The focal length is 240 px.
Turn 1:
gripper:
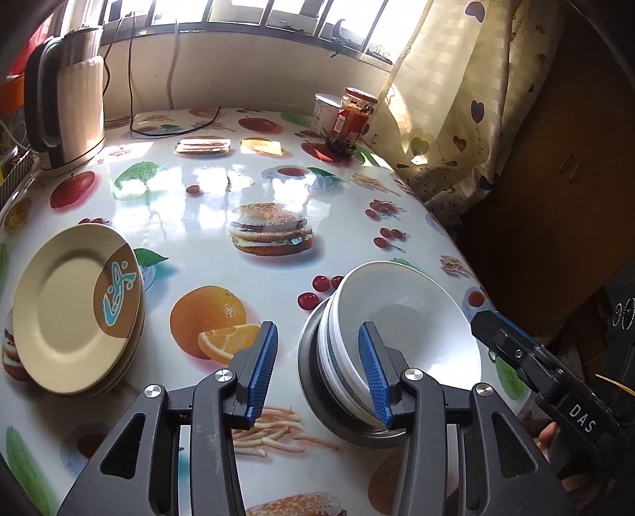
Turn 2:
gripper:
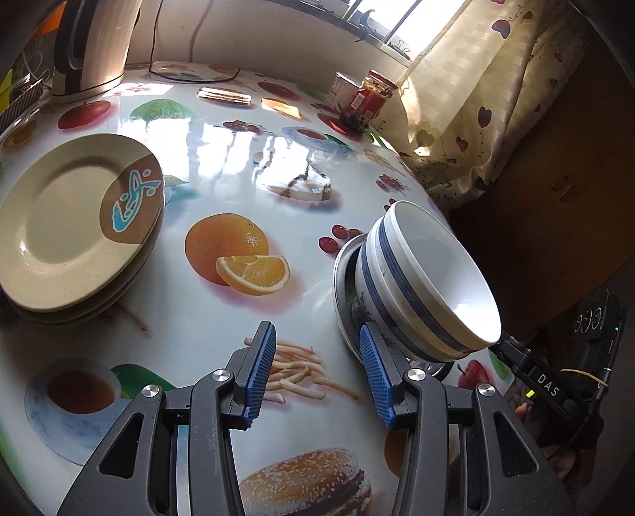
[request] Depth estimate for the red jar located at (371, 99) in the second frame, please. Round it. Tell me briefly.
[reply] Looks like 38cm.
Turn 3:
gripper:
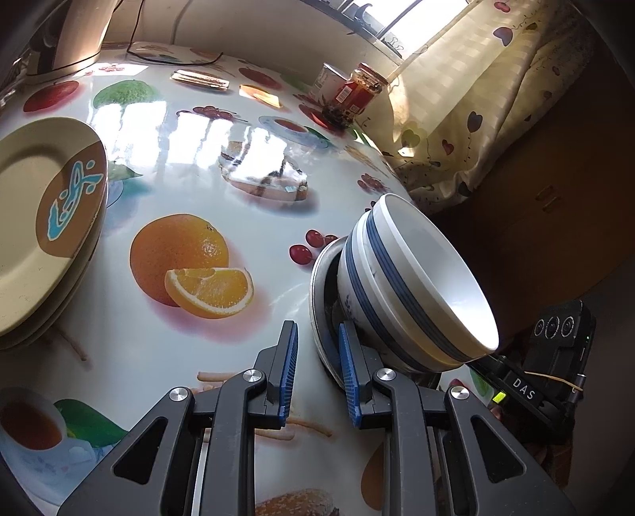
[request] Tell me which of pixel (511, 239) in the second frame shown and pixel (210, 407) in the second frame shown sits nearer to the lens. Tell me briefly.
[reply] Going with pixel (210, 407) in the second frame shown.
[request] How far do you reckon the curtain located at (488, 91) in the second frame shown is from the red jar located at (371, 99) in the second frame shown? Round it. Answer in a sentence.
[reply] It's about 40cm.
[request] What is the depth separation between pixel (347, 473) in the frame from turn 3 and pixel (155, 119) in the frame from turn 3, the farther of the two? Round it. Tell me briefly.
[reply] About 5cm.
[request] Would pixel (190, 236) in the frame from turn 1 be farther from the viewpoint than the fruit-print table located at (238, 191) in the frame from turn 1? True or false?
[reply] false
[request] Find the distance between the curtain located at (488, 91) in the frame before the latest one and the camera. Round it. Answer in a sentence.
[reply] The curtain located at (488, 91) in the frame before the latest one sits about 41cm away.
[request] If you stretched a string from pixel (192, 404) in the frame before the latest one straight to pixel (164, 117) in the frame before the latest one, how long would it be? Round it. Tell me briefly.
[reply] About 31cm apart.
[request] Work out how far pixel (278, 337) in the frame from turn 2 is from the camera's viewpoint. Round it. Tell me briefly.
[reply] About 15cm from the camera.
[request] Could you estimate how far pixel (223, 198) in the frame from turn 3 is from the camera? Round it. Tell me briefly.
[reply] Roughly 17cm from the viewpoint.
